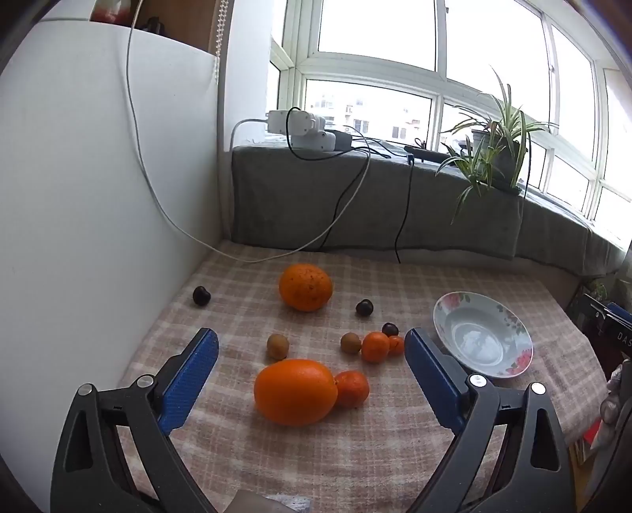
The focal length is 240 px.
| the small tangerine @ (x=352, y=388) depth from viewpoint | 8.1 inches |
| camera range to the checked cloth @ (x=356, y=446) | 7.0 inches |
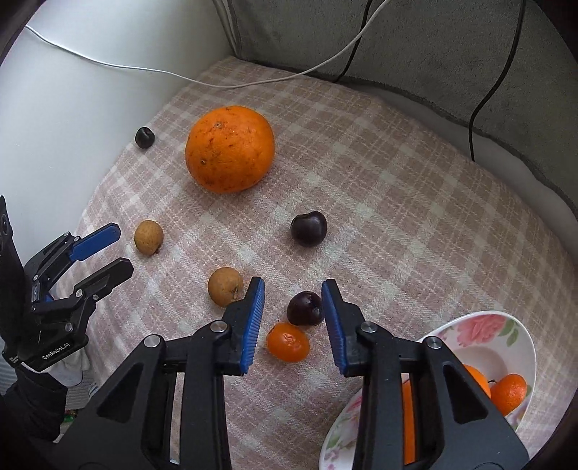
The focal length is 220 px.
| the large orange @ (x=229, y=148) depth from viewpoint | 5.5 inches |
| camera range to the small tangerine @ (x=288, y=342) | 4.7 inches |
